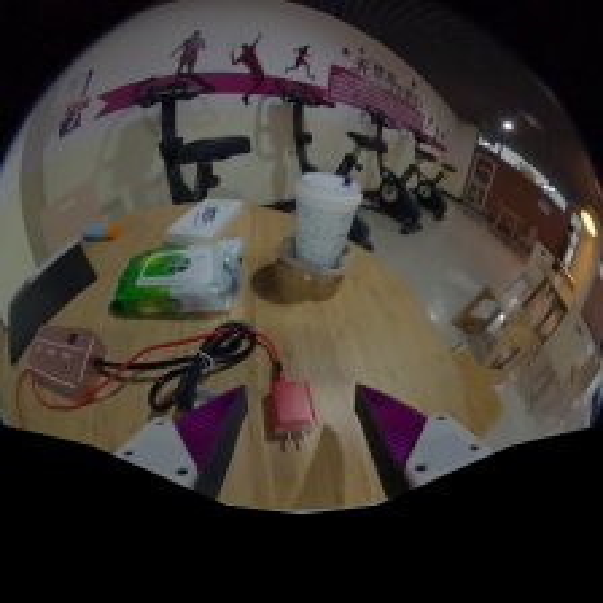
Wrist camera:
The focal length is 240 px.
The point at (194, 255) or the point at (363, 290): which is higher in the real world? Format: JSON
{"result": "point at (194, 255)"}
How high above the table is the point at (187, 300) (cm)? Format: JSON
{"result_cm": 2.7}
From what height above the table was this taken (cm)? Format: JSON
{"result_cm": 22.8}
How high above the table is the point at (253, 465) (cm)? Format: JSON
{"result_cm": 0.0}
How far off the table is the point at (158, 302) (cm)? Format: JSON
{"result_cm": 2.4}
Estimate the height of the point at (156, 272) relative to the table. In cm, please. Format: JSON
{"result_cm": 3.9}
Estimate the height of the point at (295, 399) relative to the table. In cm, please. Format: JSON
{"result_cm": 2.9}
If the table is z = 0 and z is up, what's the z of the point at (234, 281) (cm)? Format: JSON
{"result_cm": 4.2}
